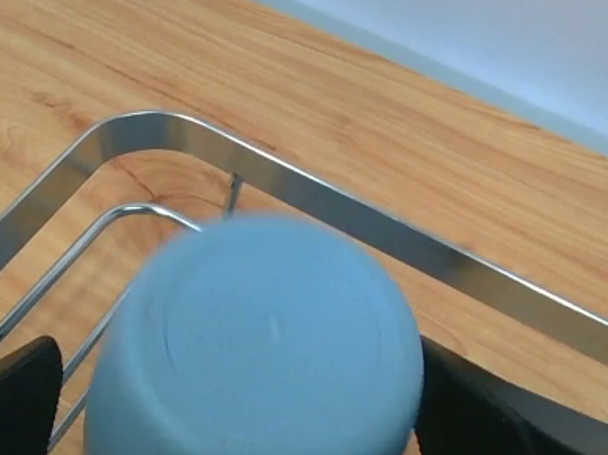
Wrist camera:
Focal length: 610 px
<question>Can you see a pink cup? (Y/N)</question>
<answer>N.</answer>
<question>How far does the blue cup at (252, 440) sit from point (409, 429)?</question>
<answer>2.7 centimetres.</answer>
<question>Give an estimate of the distance between the dish rack at (495, 280) and point (117, 101).</question>
<answer>22.3 centimetres.</answer>
